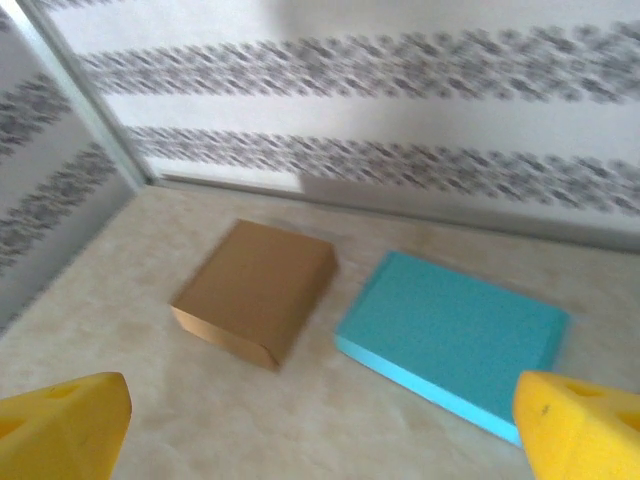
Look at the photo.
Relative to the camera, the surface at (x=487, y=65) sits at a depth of 38 cm.
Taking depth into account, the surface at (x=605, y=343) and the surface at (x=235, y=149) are 55 cm apart.
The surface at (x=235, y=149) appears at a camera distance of 64 cm.
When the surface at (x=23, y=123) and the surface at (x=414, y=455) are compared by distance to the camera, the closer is the surface at (x=414, y=455).
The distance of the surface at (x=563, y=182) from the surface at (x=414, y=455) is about 33 cm.
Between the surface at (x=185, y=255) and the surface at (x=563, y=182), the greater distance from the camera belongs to the surface at (x=185, y=255).
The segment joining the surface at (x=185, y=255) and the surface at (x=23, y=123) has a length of 34 cm.
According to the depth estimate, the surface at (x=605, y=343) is 38 cm from the camera.
